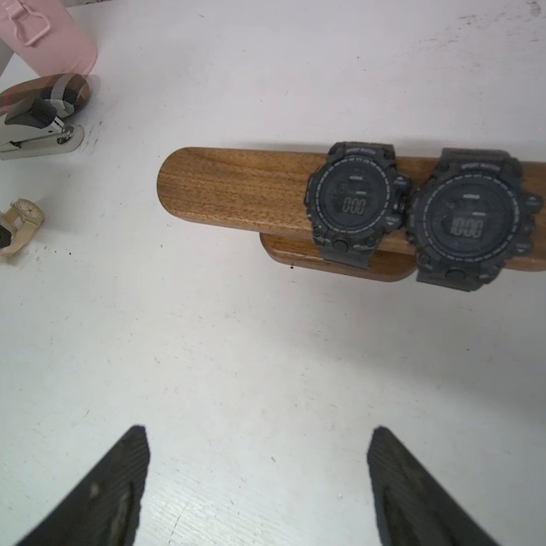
Q: When the brown-topped stapler at 37,119 is moved over to the stand at 239,190, does it end up farther from the camera or closer to it?
A: closer
Q: The cream watch at 25,213 stays put; if you carried the stand at 239,190 there, would you move it right or left across the image?
A: left
Q: Is the brown-topped stapler at 37,119 situated to the left of the gripper? Answer yes or no.
A: yes
Q: Answer down or up: on screen, which way is the cream watch at 25,213 from the brown-topped stapler at 37,119?
A: down
Q: In this wrist-camera image, is the stand at 239,190 closer to the camera than the cream watch at 25,213 or farther from it?
A: closer
Q: For the gripper to back away from the stand at 239,190, is the correct image-space direction up or down?
A: down
